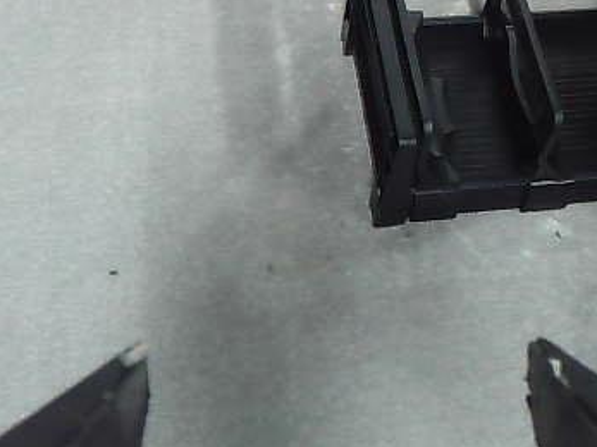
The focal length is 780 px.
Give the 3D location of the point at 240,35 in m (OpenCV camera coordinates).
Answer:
(-0.033, -0.106, 0.435)

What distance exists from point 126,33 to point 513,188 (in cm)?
22.5

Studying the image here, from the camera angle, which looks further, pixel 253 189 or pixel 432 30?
pixel 432 30

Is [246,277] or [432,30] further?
[432,30]

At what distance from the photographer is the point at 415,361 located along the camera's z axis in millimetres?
359

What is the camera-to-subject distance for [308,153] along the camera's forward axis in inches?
15.90

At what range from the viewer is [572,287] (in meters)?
0.38

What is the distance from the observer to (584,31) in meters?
0.43

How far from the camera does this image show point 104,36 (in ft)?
1.41

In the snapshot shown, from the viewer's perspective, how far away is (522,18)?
34.9 cm

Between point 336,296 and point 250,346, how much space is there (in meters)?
0.05

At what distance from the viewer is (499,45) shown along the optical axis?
16.46 inches

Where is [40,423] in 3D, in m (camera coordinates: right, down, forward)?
(-0.031, 0.024, 0.099)

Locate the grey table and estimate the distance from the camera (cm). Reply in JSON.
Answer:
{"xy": [36, 78], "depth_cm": 41.7}

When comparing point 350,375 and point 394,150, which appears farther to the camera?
point 350,375

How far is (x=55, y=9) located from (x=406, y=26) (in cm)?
20.8

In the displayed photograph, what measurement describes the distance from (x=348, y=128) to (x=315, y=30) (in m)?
0.07

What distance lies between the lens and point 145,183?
39.3 centimetres
